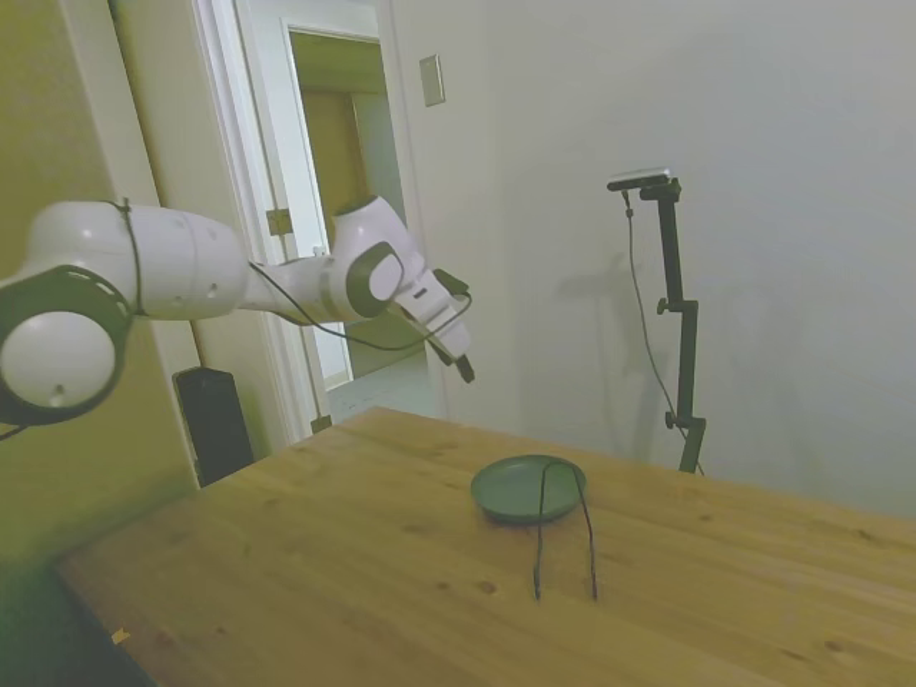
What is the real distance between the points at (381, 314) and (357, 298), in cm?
4.6
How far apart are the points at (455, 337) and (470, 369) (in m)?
0.131
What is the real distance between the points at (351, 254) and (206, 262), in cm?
22.8
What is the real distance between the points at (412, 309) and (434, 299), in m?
0.034
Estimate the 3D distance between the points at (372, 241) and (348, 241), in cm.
3.2
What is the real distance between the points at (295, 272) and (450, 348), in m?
0.243
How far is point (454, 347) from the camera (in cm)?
82.8
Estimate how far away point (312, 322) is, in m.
0.791
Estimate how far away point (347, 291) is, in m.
0.717
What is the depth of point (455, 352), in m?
0.832
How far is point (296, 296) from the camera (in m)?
0.770
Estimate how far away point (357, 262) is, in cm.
72.6
